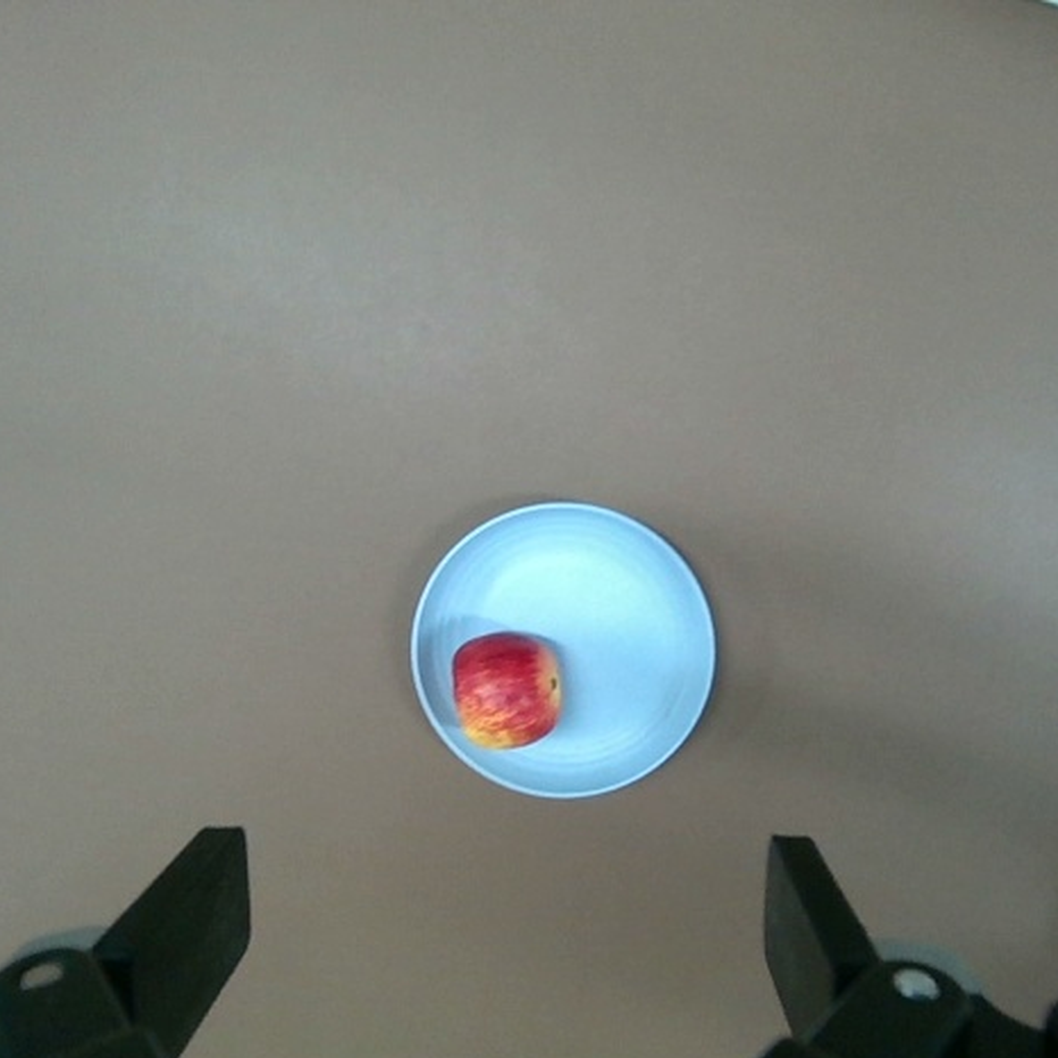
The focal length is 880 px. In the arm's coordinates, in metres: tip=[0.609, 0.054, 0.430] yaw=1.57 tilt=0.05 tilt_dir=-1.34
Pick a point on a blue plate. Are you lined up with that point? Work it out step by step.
Blue plate: at (580, 577)
Where the gripper would land: (579, 583)
Error right in the image ≈ 0.000 m
Error up in the image ≈ 0.004 m
Image right, in the arm's axes = (cos(yaw), sin(yaw)) = (cos(1.57), sin(1.57)) = (0.001, 1.000)
Image up, in the arm's axes = (-sin(yaw), cos(yaw)) = (-1.000, 0.001)
Move = error right × image right + error up × image up = 0.000 × (0.001, 1.000) + 0.004 × (-1.000, 0.001) = (-0.004, 0.000) m
New position = tip + move = (0.609, 0.054) + (-0.004, 0.000) = (0.605, 0.054) m
Distance to move = √((-0.004)² + 0.000²) = 0.004 m
Lined up (within 0.02 m)? 0.004 < 0.02, so yes
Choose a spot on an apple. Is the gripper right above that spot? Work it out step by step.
Apple: at (507, 675)
Where the gripper would land: (579, 583)
Error right in the image ≈ -0.044 m
Error up in the image ≈ -0.048 m
Image right, in the arm's axes = (cos(yaw), sin(yaw)) = (cos(1.57), sin(1.57)) = (0.001, 1.000)
Image up, in the arm's axes = (-sin(yaw), cos(yaw)) = (-1.000, 0.001)
Move = error right × image right + error up × image up = -0.044 × (0.001, 1.000) + (-0.048) × (-1.000, 0.001) = (0.048, -0.044) m
New position = tip + move = (0.609, 0.054) + (0.048, -0.044) = (0.657, 0.010) m
Distance to move = √(0.048² + (-0.044)²) = 0.065 m
Lined up (within 0.02 m)? 0.065 ≥ 0.02, so no
